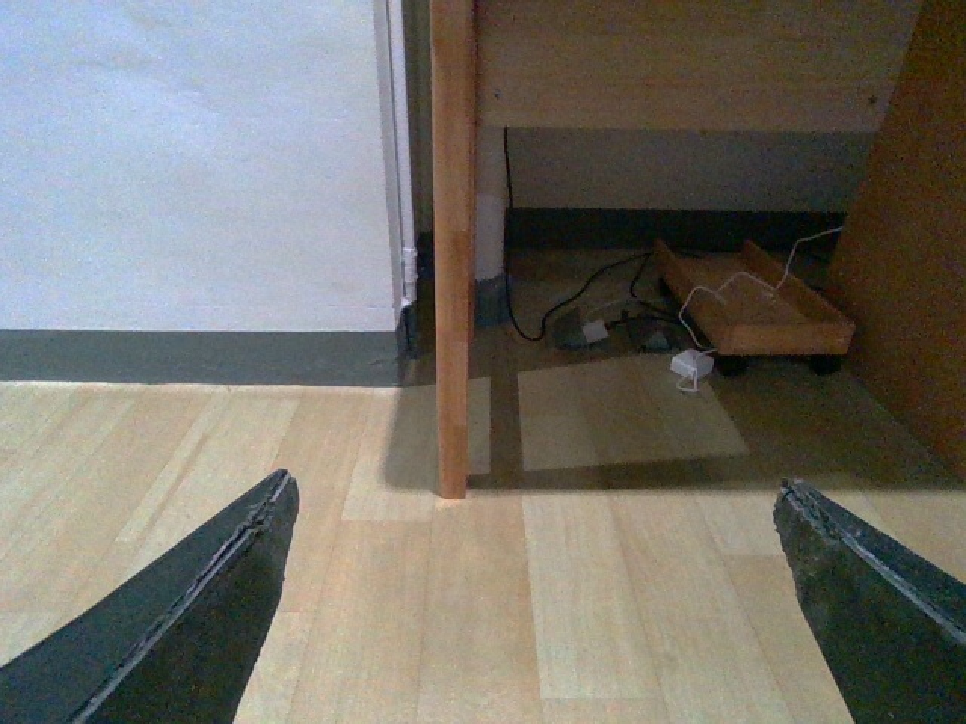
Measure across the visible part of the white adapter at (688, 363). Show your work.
True size ~ 6.7 cm
Edge pixels: (674, 358), (709, 371)
Size in the image = sqrt((709 - 674)**2 + (371 - 358)**2) = 37 px
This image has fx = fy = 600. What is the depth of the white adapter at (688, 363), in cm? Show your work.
Depth = focal length * true size / size in the image = 600 * 6.7 / 37 = 108.6 cm
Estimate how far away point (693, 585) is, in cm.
70.8
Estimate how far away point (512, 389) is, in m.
1.057
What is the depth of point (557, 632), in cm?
65.4
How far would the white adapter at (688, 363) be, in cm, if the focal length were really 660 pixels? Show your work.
Depth = focal length * true size / size in the image = 660 * 6.7 / 37 = 119.5 cm
